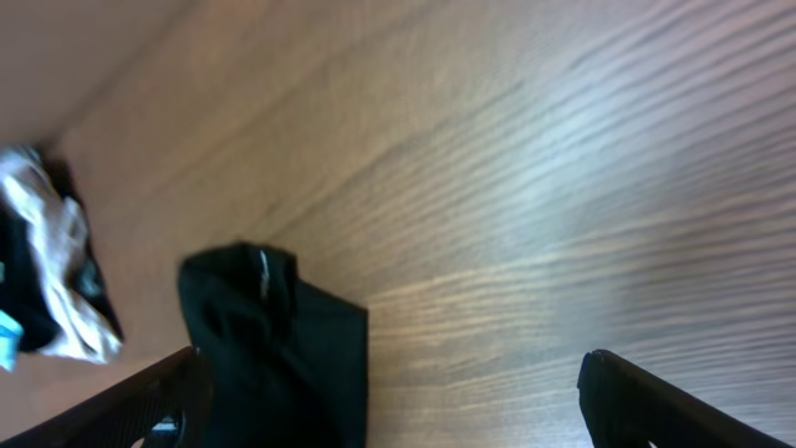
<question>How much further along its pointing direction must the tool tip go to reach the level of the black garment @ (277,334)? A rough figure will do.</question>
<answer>Approx. 26 cm.</answer>
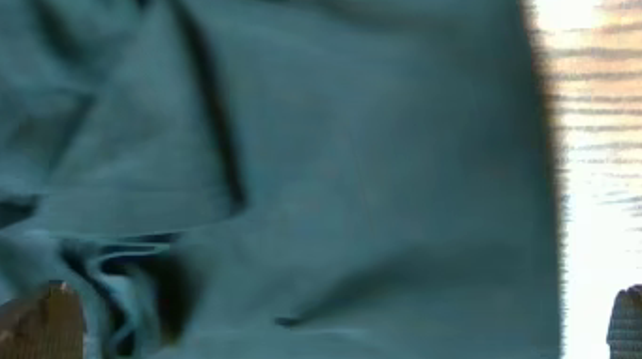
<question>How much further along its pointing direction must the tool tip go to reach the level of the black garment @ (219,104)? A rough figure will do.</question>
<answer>Approx. 18 cm.</answer>
